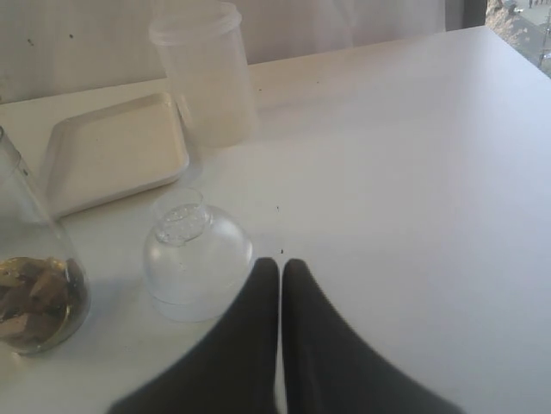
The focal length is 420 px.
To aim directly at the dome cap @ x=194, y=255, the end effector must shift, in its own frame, down.
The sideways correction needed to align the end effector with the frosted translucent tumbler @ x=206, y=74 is 0.070 m to the left.
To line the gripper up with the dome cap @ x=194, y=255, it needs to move 0.057 m to the left.
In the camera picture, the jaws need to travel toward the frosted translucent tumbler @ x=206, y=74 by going up.
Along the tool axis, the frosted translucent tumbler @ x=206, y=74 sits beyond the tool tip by 0.368 m.
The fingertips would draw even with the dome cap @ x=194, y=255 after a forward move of 0.165 m.
